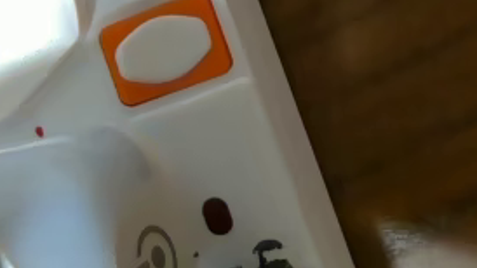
[request] Which side of centre would the white adapter at (73,0) appear on in a copy of this photo wrongly mirrored left-to-right twice, right or left?
[reply] left
[request] Counting the orange-rimmed switch at (166,51) and the white adapter at (73,0), how many lie further left in the image than the white adapter at (73,0): one or none?
[reply] none
[request] Would swinging the camera right bring the orange-rimmed switch at (166,51) closer to the middle of the image?
[reply] no
